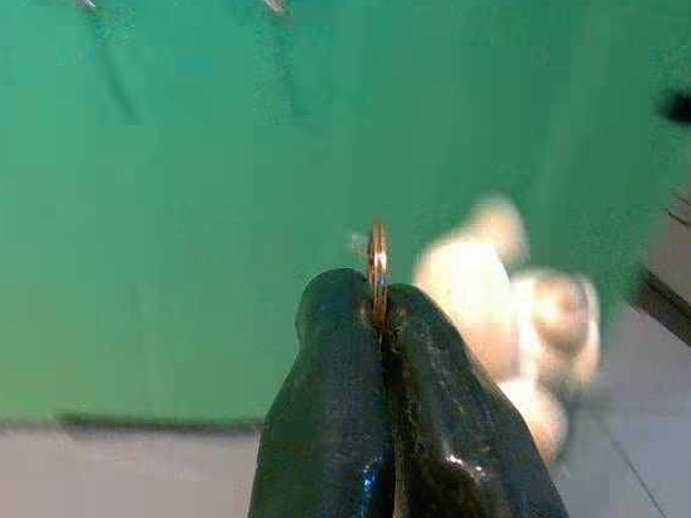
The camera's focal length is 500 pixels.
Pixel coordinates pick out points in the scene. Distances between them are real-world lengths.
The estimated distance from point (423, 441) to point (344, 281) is 0.04 m.
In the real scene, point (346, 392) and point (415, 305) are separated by 0.02 m, point to point.
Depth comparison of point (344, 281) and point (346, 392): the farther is point (344, 281).
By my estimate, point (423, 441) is 0.06 m from the camera.
